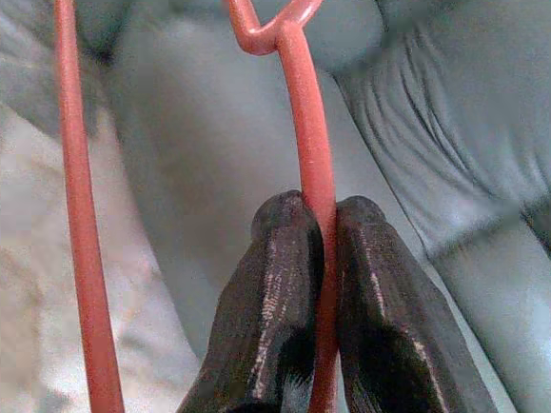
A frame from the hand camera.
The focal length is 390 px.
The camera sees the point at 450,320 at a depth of 6.3 cm.
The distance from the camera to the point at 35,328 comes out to 67.6 cm.
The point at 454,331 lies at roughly 6.2 cm from the camera.
